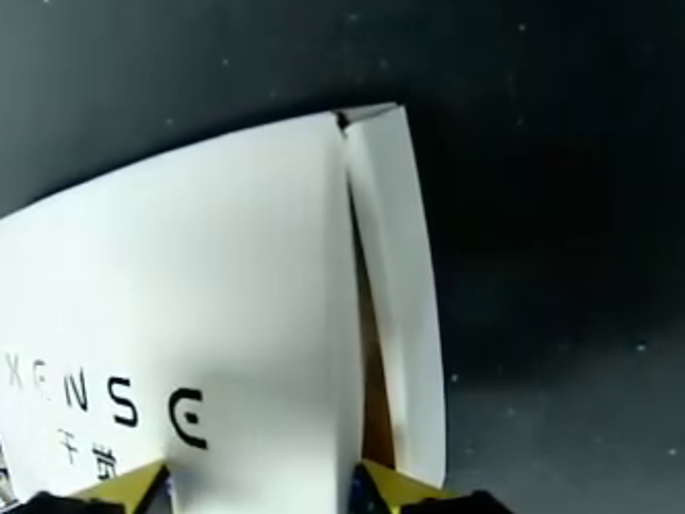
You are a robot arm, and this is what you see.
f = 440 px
(1) How far away from the viewer does the point at (75, 254) sit?
1. 12 centimetres
2. 21 centimetres
Solution: 1
(2) Please tell me the depth of the point at (327, 75) as seen from the camera.
1. 17 centimetres
2. 11 centimetres
3. 7 centimetres
4. 27 centimetres
Solution: 2
(3) Depth estimate for the point at (56, 25), please.
1. 13 centimetres
2. 19 centimetres
Solution: 1
(4) Of the point at (192, 9) and the point at (29, 60), which sits deeper in the scene?
1. the point at (192, 9)
2. the point at (29, 60)
Solution: 2
(5) Does the point at (434, 318) fall at a range of less than 30 centimetres from the camera?
1. Yes
2. No
Solution: 1
(6) Distance of the point at (261, 170) from the lens?
1. 9 centimetres
2. 17 centimetres
Solution: 1
(7) Could you work out the distance between the point at (29, 60) and the point at (261, 170)?
1. 9 centimetres
2. 15 centimetres
Solution: 2
